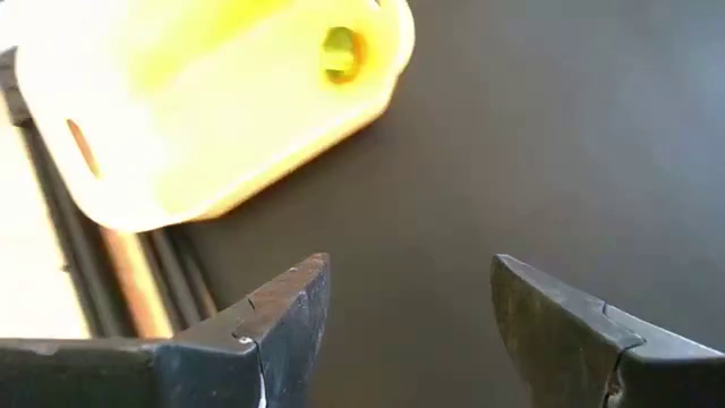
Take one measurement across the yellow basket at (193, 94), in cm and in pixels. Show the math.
Actual size ≈ 20.8 cm
Opposite edges: (34, 115), (377, 115)
Size in pixels = 377 - 34 = 343 px
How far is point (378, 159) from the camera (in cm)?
27.0
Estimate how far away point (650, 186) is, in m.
0.25
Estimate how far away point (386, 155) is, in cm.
27.0
